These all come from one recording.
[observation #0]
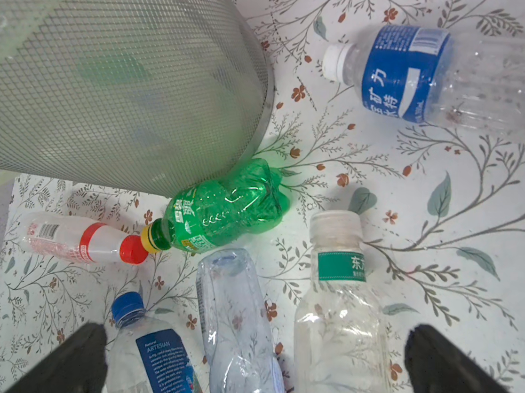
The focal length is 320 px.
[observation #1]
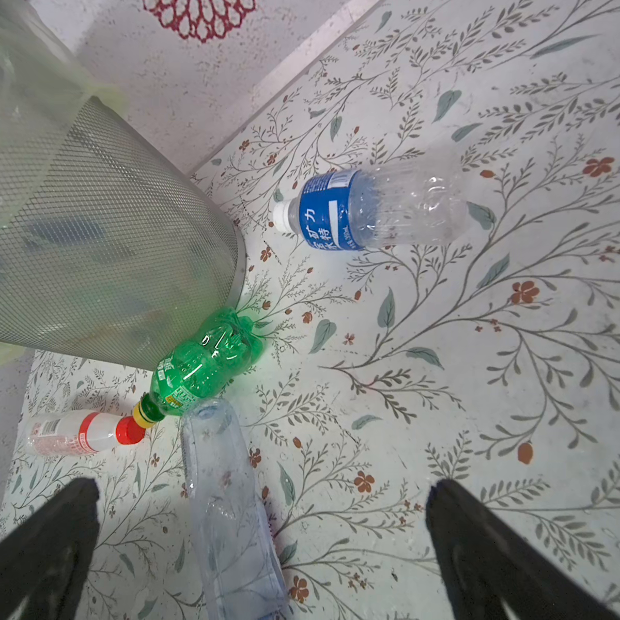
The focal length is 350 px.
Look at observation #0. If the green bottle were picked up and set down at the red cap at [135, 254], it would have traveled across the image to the left.
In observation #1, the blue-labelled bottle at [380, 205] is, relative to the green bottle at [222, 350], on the right.
